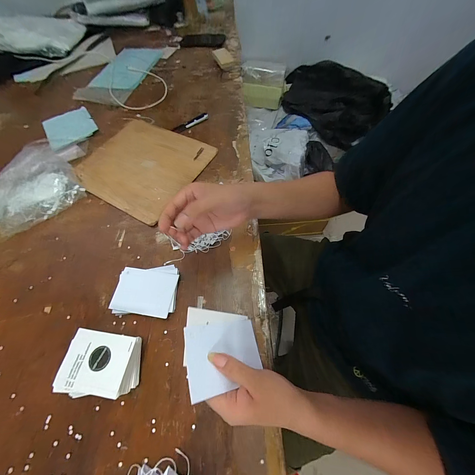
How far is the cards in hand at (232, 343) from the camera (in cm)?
25.9
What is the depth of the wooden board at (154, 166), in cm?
51.4
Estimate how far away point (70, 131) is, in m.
0.582
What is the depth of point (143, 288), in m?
0.358
